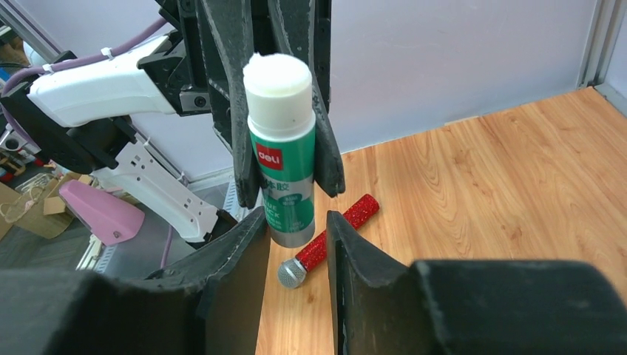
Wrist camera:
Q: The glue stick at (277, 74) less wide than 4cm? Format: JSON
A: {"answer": true}
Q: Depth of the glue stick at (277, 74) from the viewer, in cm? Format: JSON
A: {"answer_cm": 8.5}
